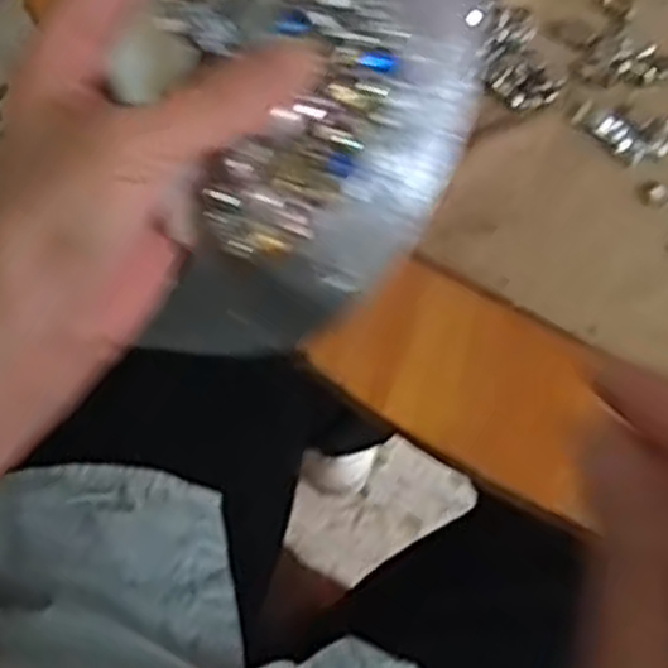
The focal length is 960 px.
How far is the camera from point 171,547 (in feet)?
1.662

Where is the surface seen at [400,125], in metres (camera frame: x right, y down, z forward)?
(0.021, -0.064, 0.293)

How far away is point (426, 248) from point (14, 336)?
9.14 inches

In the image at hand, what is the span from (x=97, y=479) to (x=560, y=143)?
29.5 cm

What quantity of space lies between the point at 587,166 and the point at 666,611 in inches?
12.11

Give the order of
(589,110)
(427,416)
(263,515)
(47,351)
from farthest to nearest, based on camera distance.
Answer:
1. (263,515)
2. (589,110)
3. (427,416)
4. (47,351)

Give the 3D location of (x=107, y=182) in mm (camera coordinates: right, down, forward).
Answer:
(-60, -40, 248)

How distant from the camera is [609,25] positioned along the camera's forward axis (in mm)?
487

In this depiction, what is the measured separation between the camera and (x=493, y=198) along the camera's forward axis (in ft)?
1.480

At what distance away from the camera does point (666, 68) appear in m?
0.485

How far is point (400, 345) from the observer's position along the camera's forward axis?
0.436m

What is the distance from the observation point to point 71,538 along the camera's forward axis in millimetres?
493

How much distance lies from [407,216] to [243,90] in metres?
0.069

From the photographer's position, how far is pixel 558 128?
1.540 feet

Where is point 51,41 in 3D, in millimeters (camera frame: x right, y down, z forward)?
(-82, -84, 263)

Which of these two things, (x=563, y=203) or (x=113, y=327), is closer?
(x=113, y=327)

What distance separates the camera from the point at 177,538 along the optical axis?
1.685 ft

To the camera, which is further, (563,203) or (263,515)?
(263,515)

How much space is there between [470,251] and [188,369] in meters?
0.180

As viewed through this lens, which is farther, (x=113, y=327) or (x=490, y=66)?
(x=490, y=66)

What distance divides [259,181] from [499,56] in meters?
0.233

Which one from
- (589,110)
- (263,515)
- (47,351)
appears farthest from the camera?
(263,515)

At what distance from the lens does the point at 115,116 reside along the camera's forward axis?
0.249 meters
